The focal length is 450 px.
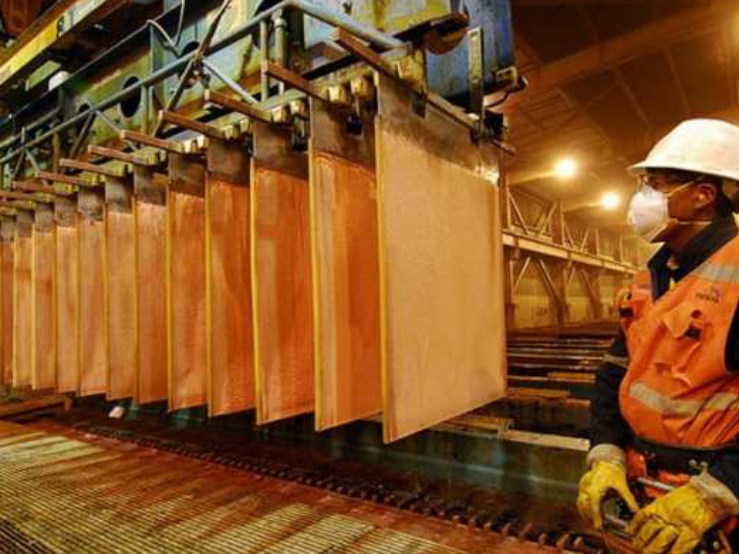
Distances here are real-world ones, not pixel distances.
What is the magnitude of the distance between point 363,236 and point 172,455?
211 centimetres

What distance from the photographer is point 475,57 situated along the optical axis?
225cm

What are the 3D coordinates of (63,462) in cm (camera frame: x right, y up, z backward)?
(-194, -117, -290)

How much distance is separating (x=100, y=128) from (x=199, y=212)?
7.02 ft

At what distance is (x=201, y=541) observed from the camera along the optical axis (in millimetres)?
1816

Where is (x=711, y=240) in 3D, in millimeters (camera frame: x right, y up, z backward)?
(926, 98, -1214)

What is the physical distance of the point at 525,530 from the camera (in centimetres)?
183

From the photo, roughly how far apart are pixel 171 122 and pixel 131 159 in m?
0.71

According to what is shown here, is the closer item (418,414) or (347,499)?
(418,414)

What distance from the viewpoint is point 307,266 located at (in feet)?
7.19

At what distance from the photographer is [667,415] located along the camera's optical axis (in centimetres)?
116

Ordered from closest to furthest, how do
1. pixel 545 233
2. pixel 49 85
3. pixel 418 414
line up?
pixel 418 414 < pixel 49 85 < pixel 545 233

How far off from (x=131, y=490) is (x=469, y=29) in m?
2.97

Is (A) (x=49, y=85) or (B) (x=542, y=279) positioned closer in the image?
(A) (x=49, y=85)

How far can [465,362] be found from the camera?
2.01 m

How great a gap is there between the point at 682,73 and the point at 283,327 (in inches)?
275

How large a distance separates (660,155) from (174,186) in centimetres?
220

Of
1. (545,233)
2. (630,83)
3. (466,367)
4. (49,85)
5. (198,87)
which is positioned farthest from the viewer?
(545,233)

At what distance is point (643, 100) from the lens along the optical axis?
23.1ft

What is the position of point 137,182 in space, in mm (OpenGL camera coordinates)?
(-1368, 556, -2708)

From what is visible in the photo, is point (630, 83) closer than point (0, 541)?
No

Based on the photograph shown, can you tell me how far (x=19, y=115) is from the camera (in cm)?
480

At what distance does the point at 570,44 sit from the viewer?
223 inches
